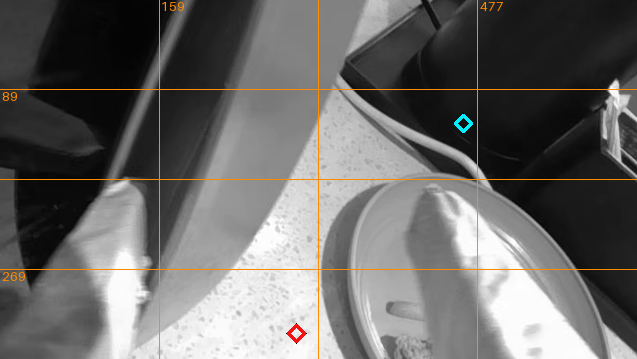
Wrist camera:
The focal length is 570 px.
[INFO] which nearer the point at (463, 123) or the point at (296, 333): the point at (296, 333)
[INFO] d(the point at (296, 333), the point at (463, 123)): 0.23 m
